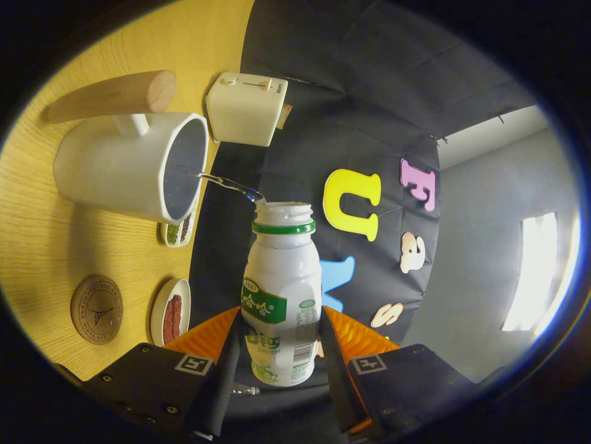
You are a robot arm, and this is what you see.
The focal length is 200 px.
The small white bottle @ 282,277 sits 10.2 cm from the camera.
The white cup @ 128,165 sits 7.2 cm from the camera.
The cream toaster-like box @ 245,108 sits 38.5 cm from the camera.
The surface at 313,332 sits 11.2 cm from the camera.
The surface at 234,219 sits 71.6 cm from the camera.
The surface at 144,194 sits 8.2 cm from the camera.
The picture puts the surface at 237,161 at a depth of 74.7 cm.
